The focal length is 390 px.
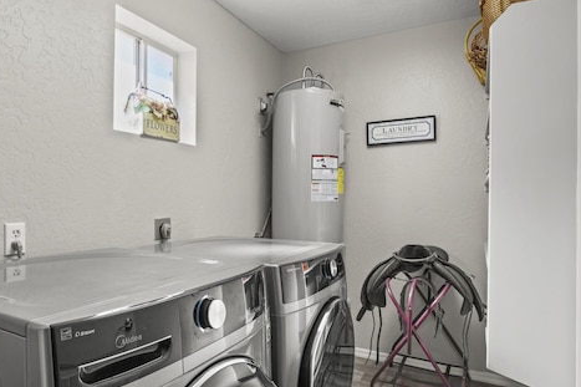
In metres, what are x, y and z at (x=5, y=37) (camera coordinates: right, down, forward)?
(-0.98, -0.53, 1.29)

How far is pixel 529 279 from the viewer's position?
155 centimetres

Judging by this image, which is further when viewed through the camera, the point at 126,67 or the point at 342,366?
the point at 126,67

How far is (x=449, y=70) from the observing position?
111 inches

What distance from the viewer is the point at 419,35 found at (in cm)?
288

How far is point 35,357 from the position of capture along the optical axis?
0.54 m

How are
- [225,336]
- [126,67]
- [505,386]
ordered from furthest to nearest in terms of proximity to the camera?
[505,386] → [126,67] → [225,336]

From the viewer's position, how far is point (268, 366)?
1084 mm

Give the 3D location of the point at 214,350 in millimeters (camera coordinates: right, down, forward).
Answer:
(-167, 342, 833)

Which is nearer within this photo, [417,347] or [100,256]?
[100,256]

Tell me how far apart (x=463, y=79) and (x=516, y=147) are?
1345mm

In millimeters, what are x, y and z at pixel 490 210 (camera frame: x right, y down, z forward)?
(836, 75, 1711)

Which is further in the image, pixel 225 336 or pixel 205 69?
pixel 205 69

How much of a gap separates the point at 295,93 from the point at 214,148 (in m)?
0.72

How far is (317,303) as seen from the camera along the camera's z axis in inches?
53.9

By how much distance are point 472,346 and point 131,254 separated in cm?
240

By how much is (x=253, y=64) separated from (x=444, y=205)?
5.55 feet

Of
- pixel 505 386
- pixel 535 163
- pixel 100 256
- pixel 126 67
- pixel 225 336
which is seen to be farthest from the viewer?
pixel 505 386

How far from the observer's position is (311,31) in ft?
9.57

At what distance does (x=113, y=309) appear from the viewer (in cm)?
64

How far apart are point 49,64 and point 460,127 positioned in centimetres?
247

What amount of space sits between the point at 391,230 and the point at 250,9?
1.82 m

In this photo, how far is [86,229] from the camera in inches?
61.7
